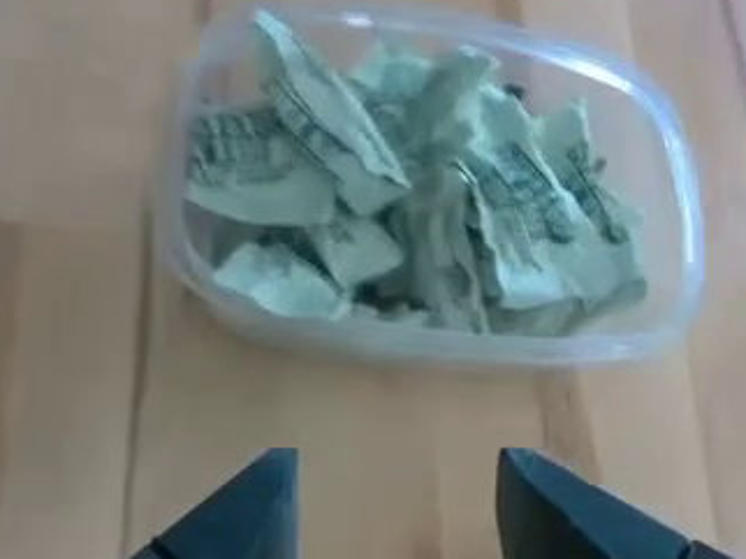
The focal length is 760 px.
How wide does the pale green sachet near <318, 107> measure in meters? about 0.019 m
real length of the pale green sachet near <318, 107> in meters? about 0.056 m
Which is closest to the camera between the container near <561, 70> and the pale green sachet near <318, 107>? the pale green sachet
